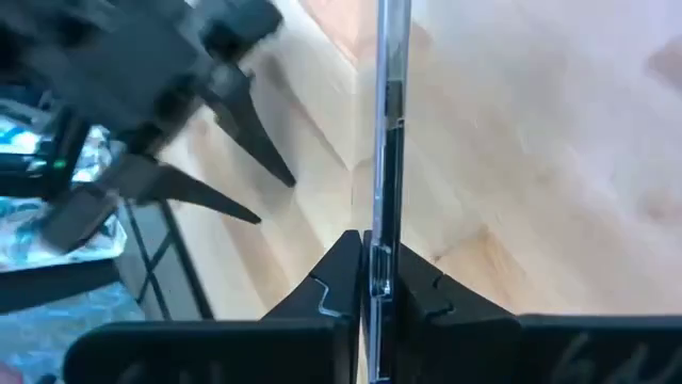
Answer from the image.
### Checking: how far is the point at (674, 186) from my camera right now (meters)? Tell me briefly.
The range from the camera to the point at (674, 186) is 0.127 meters.

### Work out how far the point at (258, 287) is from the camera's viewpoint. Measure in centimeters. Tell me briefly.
The range from the camera to the point at (258, 287) is 26.4 centimeters.

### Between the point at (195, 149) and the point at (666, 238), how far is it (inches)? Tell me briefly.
The distance separating the point at (666, 238) and the point at (195, 149) is roughly 12.9 inches.

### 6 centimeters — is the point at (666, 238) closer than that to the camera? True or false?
False.

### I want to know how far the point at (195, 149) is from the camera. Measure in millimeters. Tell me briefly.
Measured from the camera, the point at (195, 149) is 322 millimeters away.

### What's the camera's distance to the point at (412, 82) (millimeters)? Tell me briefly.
Measured from the camera, the point at (412, 82) is 191 millimeters away.

